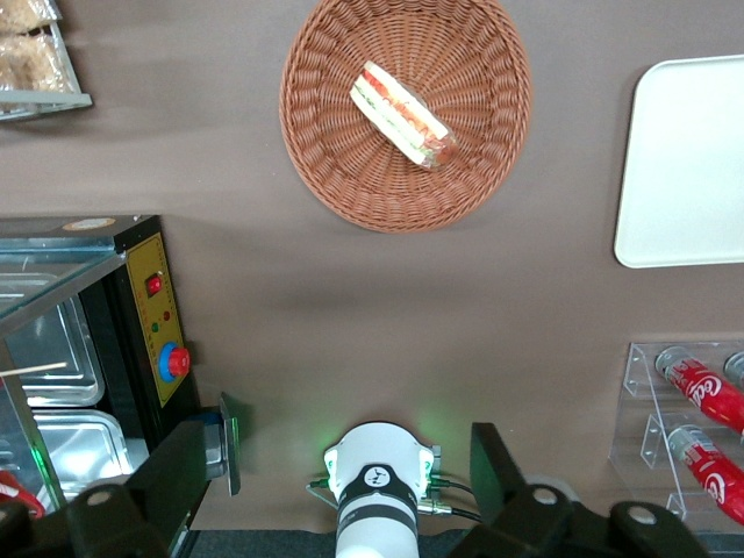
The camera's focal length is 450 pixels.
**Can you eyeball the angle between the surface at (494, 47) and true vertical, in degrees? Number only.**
26

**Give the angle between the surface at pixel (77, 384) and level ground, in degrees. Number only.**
10

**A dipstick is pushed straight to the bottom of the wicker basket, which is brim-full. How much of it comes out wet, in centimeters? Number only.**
4.8

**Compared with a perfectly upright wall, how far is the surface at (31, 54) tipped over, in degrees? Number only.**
84

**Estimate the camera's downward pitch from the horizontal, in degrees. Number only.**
68

